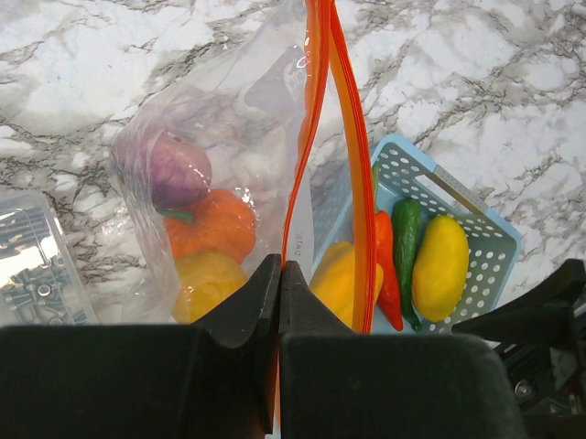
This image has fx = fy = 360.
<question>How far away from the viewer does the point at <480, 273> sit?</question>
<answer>Approximately 41.8 cm</answer>
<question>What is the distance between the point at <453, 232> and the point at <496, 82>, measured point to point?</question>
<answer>Approximately 24.0 cm</answer>
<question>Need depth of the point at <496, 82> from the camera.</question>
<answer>Approximately 48.8 cm</answer>
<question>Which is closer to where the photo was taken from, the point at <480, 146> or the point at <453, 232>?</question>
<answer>The point at <453, 232></answer>
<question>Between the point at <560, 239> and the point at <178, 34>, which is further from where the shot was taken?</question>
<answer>The point at <560, 239></answer>
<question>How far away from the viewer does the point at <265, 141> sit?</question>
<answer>Approximately 37.7 cm</answer>
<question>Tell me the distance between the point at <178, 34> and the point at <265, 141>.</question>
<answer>Approximately 13.3 cm</answer>
